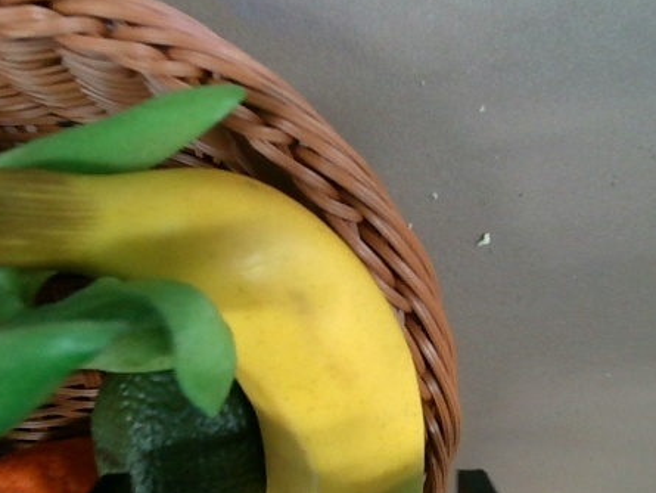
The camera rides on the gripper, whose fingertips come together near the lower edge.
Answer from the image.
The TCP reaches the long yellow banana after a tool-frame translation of 1 centimetre right, 5 centimetres up and 4 centimetres back.
